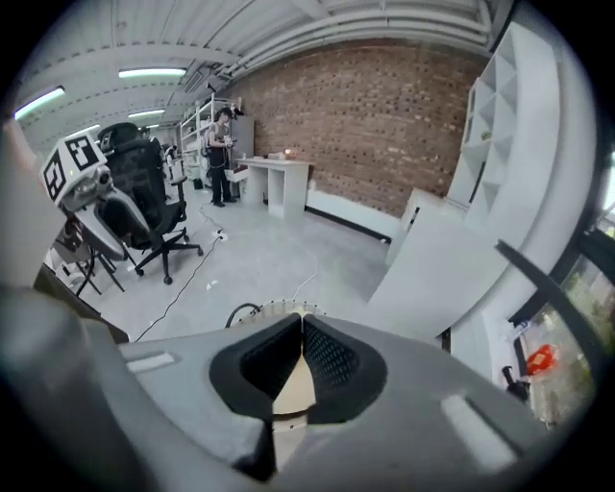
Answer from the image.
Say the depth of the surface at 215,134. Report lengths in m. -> Its depth is about 1.647 m.
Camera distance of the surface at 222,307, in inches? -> Roughly 32.2 in.
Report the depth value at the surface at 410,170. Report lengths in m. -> 1.244 m or so.
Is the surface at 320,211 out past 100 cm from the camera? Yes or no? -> yes
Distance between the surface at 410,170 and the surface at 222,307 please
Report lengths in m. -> I get 2.085 m.
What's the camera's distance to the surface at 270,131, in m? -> Approximately 1.988 m.
